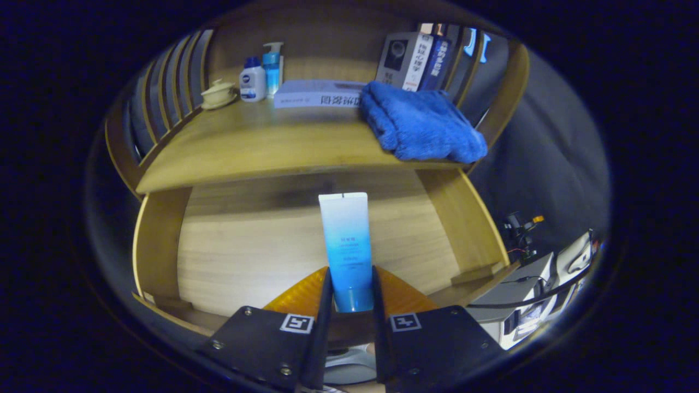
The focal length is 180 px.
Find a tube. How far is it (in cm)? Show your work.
Position in the image: (347, 240)
Endpoints: (327, 254), (371, 250)
Span in pixels = √((371 − 327)² + (254 − 250)²) = 44 px
Real span ≈ 3.4 cm
Depth = focal length × real span / span in pixels = 180 × 3.4 / 44 = 13.9 cm
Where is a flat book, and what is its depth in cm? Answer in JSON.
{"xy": [319, 94], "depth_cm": 25.1}
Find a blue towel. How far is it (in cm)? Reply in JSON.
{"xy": [420, 123], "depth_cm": 17.2}
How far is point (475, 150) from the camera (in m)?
0.191
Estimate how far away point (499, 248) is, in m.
0.173
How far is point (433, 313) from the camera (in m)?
0.064
